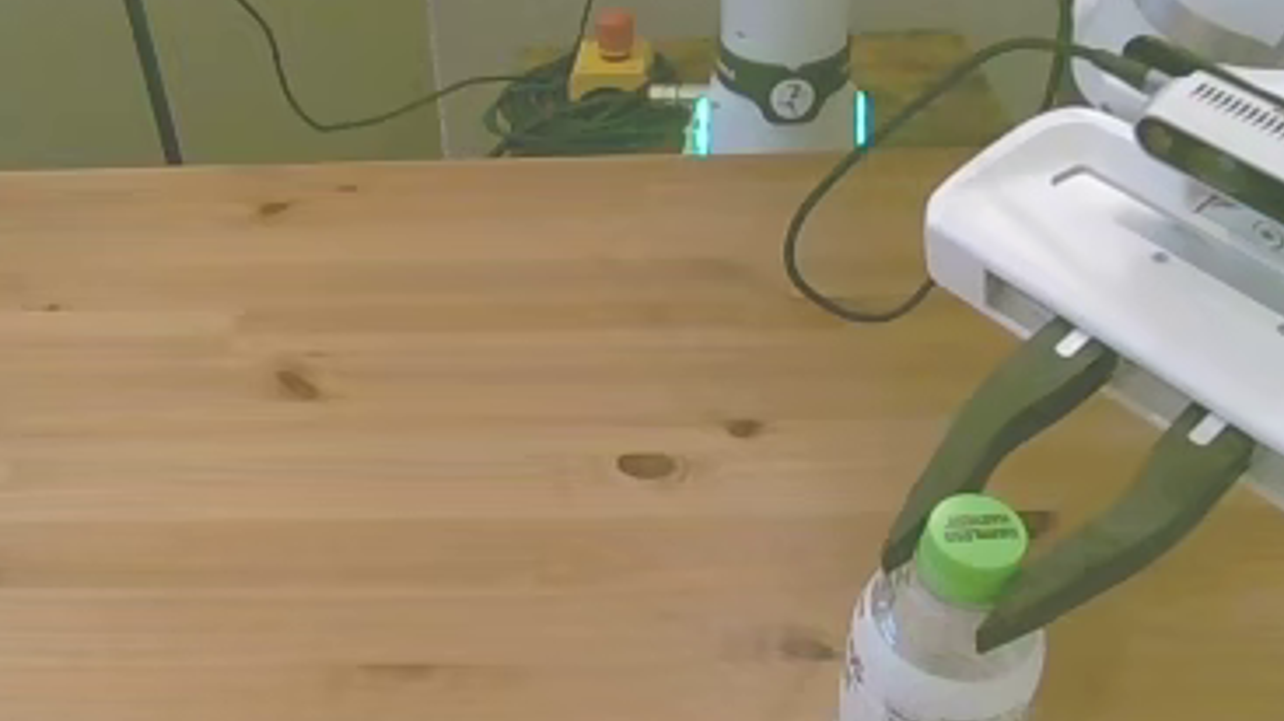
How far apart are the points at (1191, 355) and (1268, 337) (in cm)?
2.3
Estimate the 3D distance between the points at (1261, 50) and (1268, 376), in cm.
14.4
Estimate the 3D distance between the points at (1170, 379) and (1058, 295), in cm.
4.4
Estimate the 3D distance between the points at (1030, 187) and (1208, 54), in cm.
9.4
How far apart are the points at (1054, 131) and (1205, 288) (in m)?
0.082
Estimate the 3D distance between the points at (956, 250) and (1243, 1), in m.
0.134
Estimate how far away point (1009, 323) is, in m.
0.483
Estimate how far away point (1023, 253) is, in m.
0.464
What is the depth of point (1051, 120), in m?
0.493
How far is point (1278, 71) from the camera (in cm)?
49.2
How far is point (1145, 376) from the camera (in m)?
0.448
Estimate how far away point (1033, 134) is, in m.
0.492
